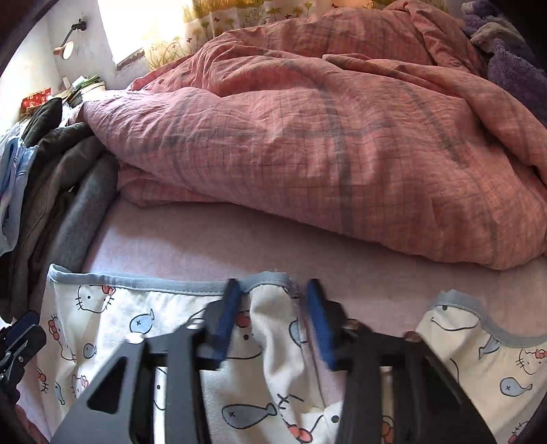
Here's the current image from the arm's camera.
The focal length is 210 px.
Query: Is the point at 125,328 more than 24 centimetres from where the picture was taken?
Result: no
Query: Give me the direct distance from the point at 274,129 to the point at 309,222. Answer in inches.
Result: I'd say 2.3 inches.
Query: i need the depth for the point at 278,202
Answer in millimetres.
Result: That's 120 millimetres.
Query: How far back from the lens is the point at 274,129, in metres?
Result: Around 0.110 metres.
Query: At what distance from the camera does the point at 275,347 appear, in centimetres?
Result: Estimated at 9.3 centimetres.
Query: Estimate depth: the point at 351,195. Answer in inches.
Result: About 3.9 inches from the camera.
